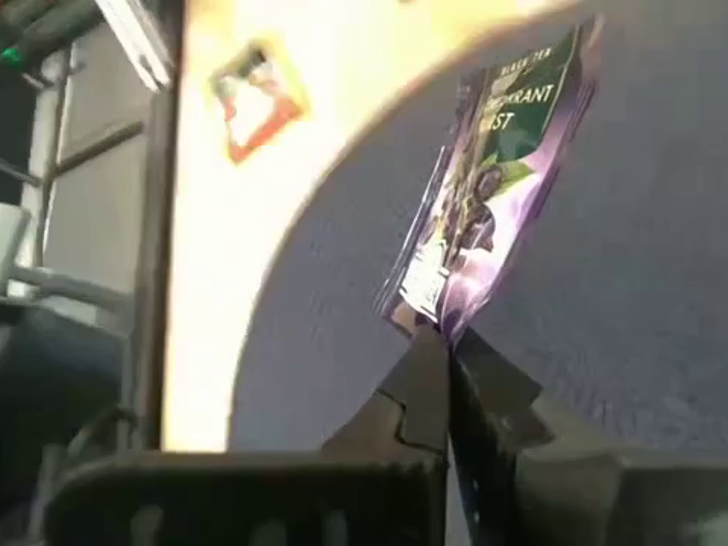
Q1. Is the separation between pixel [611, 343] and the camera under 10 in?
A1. yes

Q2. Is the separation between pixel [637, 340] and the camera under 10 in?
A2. yes

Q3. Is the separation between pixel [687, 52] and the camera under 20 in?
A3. yes

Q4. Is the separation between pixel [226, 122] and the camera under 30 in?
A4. yes

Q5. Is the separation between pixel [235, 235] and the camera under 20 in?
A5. yes

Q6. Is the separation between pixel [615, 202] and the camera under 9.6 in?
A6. yes

